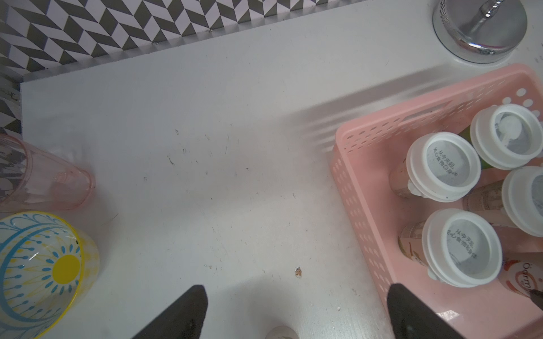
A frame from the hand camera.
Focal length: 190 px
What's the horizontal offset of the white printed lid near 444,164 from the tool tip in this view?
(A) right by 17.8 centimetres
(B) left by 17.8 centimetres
A
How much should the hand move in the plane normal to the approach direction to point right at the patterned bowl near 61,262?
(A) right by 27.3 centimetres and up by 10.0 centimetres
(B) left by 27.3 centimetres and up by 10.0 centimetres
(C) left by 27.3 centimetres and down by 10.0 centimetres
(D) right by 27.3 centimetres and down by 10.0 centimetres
C
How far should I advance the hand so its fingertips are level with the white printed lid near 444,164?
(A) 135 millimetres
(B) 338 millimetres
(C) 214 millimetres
A
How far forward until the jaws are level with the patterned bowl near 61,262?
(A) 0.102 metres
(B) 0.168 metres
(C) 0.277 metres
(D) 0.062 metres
A
